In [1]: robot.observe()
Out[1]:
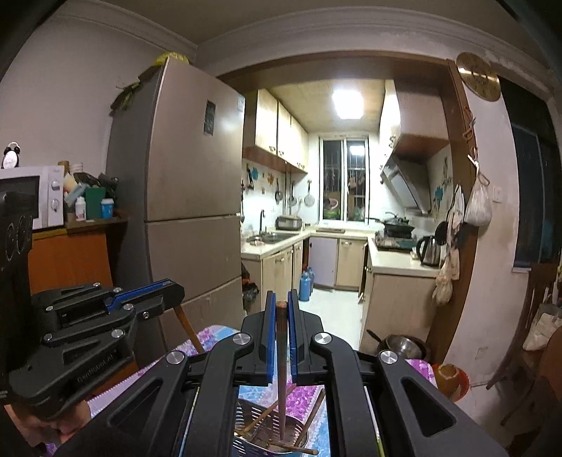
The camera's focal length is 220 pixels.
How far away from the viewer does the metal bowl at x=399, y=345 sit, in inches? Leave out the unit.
46.9
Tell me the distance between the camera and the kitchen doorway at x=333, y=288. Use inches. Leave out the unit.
114.8
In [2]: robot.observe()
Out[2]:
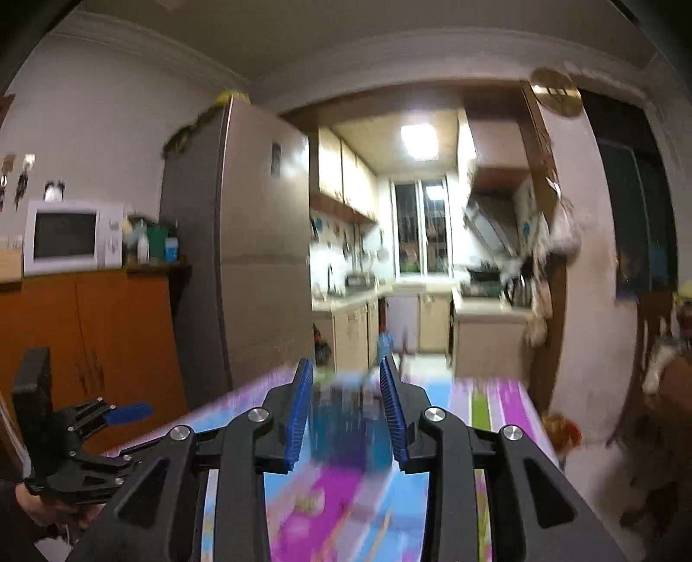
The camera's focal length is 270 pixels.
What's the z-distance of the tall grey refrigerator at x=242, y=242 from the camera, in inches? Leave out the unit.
37.1
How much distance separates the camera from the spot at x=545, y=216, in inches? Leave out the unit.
42.2
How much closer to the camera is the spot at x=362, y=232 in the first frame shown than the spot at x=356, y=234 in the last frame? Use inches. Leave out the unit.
26.2
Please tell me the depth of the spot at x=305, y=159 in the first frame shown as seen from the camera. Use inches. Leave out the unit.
119.4
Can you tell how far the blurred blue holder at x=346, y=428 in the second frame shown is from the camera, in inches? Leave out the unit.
14.4
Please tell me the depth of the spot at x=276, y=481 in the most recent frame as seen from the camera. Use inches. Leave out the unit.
13.6
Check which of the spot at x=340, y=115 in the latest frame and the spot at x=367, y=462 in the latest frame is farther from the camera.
spot at x=340, y=115 in the latest frame
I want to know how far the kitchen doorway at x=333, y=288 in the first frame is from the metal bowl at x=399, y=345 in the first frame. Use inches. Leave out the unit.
68.0
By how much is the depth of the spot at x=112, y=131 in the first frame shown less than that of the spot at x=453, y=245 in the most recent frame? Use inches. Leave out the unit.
93.4
